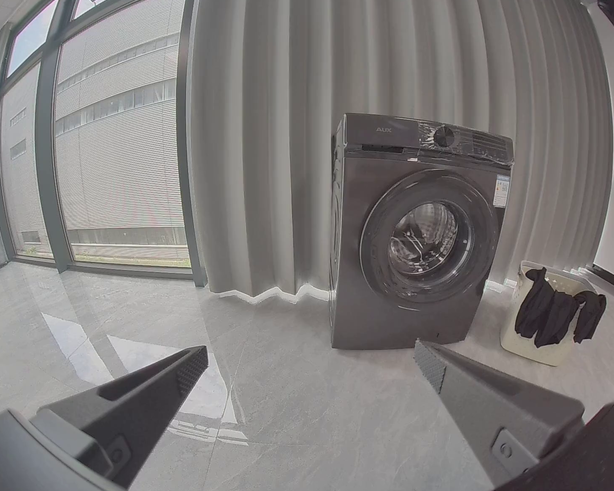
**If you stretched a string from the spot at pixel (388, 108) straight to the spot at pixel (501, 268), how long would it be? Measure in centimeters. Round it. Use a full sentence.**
The distance separating the spot at pixel (388, 108) and the spot at pixel (501, 268) is roughly 125 cm.

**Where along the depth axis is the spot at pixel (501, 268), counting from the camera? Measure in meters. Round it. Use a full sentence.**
Seen from the camera, the spot at pixel (501, 268) lies at a depth of 1.17 m.

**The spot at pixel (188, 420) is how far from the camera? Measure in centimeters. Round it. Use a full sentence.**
The camera sees the spot at pixel (188, 420) at a depth of 52 cm.

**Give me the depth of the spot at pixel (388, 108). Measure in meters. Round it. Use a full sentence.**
Relative to the camera, the spot at pixel (388, 108) sits at a depth of 0.91 m.

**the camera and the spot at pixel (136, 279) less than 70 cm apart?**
Nope

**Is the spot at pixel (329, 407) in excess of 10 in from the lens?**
Yep

